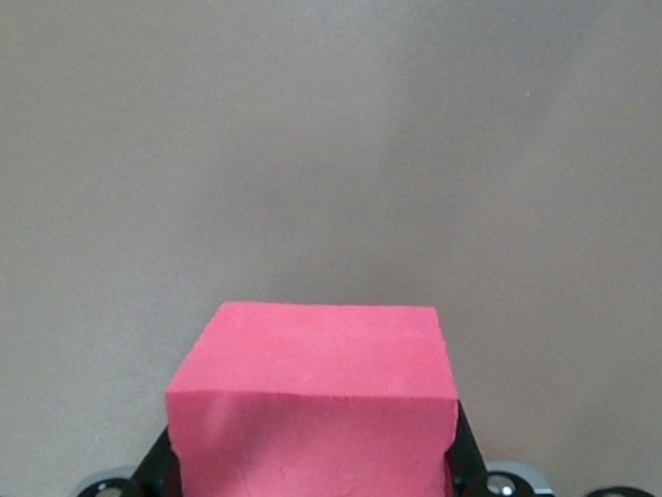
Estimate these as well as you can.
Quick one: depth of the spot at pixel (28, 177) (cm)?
33.3 centimeters
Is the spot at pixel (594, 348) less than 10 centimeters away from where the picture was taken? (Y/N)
N
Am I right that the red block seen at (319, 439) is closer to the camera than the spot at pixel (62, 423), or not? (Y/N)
Y
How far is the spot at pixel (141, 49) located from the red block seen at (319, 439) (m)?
0.247 meters
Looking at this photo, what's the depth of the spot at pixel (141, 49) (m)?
0.312 meters
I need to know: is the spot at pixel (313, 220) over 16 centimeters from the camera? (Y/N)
Y
